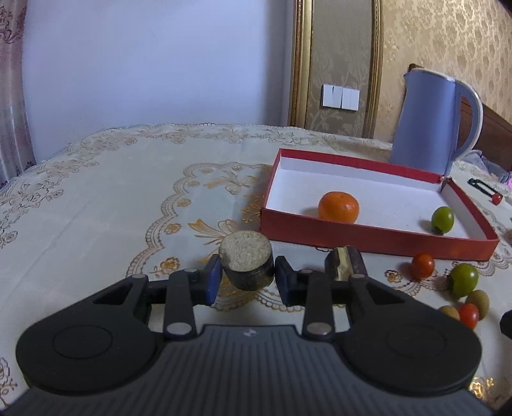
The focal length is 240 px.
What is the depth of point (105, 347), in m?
0.046
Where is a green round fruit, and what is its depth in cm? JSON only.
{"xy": [443, 218], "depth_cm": 22.8}
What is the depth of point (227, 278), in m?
0.184
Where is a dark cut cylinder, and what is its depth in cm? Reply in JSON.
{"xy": [244, 252], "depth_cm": 14.0}
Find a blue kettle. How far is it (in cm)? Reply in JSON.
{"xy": [427, 130], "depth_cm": 36.1}
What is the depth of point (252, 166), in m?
0.388
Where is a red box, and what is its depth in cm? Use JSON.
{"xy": [399, 198], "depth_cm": 31.2}
